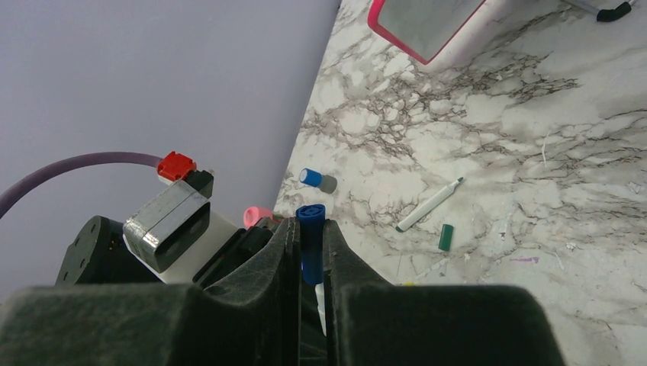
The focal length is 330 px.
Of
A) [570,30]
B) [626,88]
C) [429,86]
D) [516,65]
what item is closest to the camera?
[626,88]

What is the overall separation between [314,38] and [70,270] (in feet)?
2.493

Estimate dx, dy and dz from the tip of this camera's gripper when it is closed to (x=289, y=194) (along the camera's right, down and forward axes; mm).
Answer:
(-73, 2, 578)

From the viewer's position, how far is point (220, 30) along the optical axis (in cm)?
71.1

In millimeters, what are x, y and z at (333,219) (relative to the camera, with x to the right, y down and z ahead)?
(15, 60, 580)

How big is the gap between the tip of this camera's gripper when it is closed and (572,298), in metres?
0.273

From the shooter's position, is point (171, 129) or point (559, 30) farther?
point (171, 129)

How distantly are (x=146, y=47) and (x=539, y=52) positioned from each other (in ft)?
2.155

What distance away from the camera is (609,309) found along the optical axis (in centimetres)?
26.7

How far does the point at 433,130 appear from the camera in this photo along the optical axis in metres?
0.463

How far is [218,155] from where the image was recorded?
2.425 ft

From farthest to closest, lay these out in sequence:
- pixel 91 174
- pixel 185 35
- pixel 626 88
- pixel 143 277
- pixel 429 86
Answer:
pixel 185 35 > pixel 91 174 > pixel 429 86 > pixel 626 88 > pixel 143 277

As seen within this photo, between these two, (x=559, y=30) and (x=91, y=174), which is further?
(x=91, y=174)

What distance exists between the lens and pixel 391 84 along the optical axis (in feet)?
1.848

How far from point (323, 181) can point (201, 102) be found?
33.2 centimetres

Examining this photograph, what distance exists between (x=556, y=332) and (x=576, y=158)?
0.535 ft

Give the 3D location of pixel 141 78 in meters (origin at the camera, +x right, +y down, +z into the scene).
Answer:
(-0.357, -0.208, 0.639)

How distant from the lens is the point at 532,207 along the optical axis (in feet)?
1.095

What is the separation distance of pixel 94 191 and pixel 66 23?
0.296m

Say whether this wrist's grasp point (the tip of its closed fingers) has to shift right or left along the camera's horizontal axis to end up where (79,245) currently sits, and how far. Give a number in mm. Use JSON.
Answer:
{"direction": "left", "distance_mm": 178}

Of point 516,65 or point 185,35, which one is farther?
point 185,35

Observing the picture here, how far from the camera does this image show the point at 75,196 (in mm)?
602

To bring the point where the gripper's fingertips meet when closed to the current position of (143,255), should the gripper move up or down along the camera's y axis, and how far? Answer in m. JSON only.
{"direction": "down", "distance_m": 0.019}

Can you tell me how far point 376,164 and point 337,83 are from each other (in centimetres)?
25.5

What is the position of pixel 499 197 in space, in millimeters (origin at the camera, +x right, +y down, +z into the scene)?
(192, 14, 364)

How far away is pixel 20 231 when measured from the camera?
563mm

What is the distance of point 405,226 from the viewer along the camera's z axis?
0.446 meters
